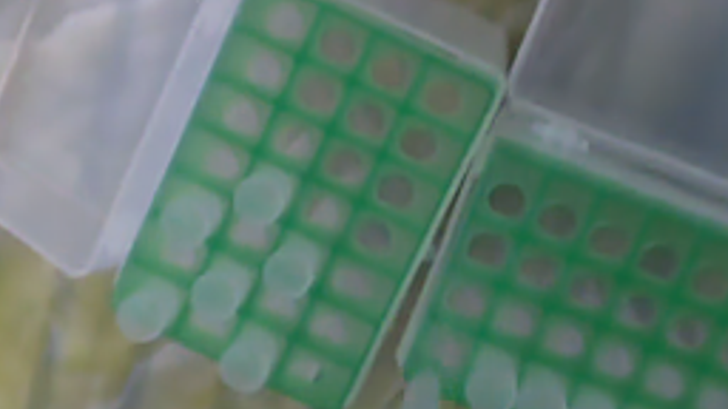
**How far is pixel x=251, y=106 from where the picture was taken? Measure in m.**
0.396 meters

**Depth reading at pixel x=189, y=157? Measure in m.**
0.402 meters

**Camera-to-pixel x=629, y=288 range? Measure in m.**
0.393 meters

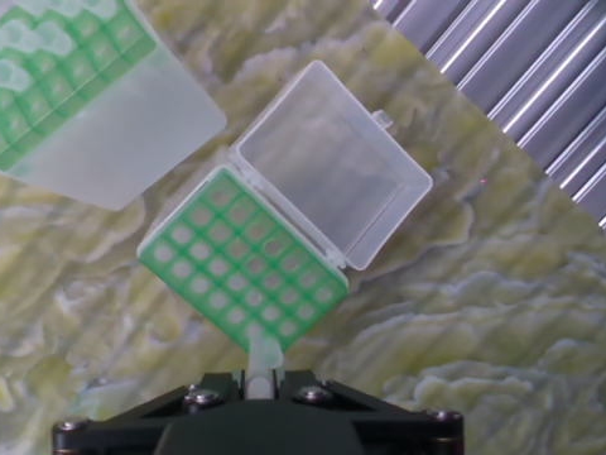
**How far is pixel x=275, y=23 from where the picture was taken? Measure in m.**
0.465 meters

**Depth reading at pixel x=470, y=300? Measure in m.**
0.564 meters

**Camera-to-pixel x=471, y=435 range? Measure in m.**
0.611 meters

